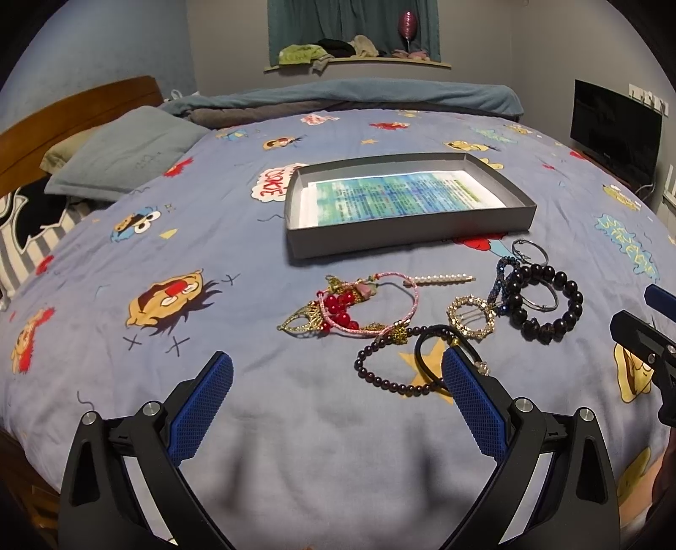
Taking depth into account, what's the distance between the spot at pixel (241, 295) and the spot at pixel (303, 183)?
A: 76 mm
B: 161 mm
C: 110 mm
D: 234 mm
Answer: D
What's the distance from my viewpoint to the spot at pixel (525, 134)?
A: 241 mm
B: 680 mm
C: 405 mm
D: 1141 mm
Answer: B
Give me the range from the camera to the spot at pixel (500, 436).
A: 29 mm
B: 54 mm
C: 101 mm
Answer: B
